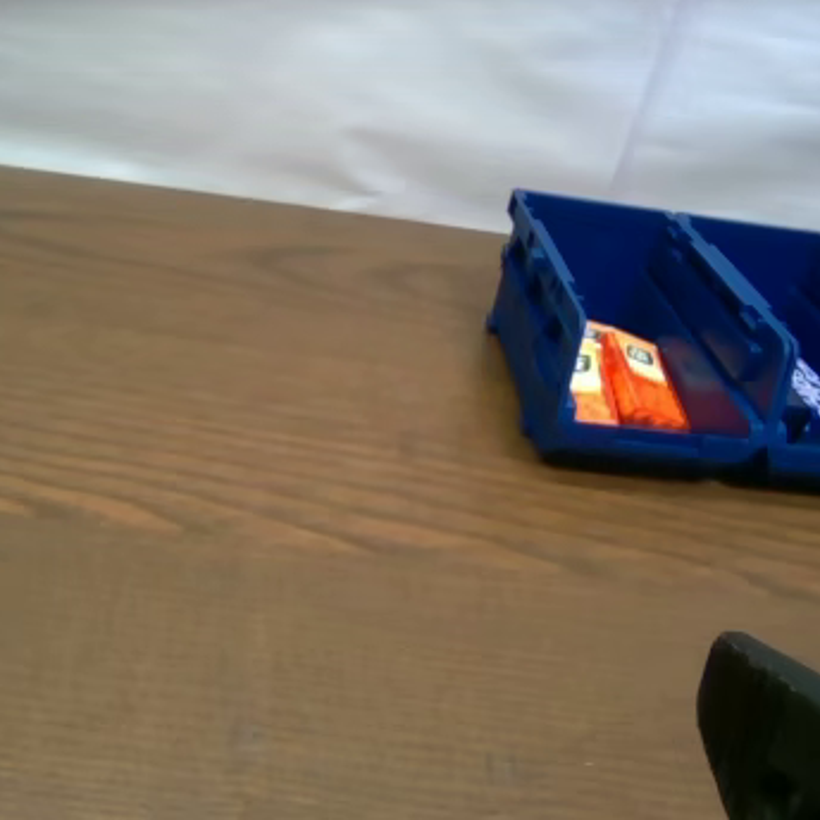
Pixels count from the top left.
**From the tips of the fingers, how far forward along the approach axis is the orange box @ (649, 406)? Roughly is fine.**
28 centimeters along the approach axis.

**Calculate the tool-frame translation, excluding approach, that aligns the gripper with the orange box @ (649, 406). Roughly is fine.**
Shift 15 centimeters to the right and 11 centimeters down.

